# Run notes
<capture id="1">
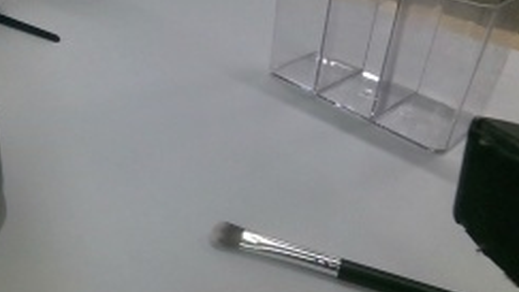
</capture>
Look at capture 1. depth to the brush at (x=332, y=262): 19.5 centimeters
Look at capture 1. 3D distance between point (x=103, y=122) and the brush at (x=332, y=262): 15.1 centimeters
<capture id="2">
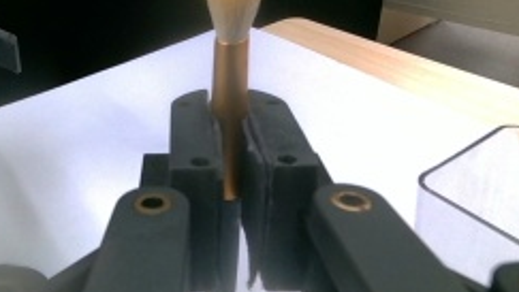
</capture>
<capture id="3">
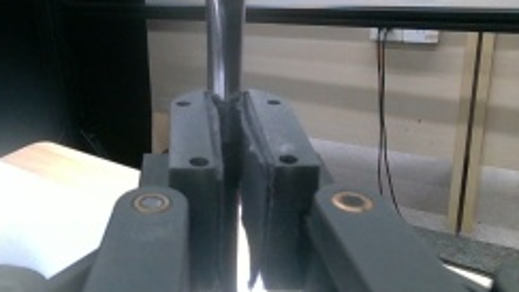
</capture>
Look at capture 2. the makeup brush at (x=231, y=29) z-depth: 8.5 centimeters
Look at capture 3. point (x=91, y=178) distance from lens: 54.3 centimeters
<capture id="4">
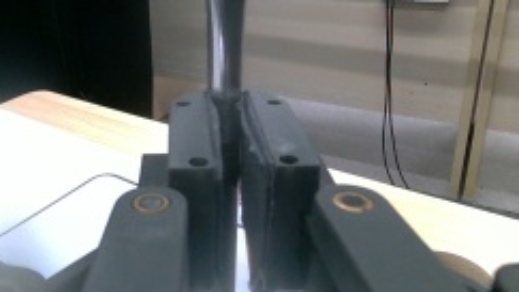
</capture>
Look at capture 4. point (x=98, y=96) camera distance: 152.3 centimeters
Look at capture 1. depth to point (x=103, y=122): 26.5 centimeters
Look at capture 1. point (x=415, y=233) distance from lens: 21.9 centimeters
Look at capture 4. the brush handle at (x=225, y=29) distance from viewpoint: 10.3 centimeters
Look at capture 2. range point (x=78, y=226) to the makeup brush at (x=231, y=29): 27.8 centimeters
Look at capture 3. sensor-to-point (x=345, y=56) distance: 141.8 centimeters
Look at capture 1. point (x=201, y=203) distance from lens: 21.9 centimeters
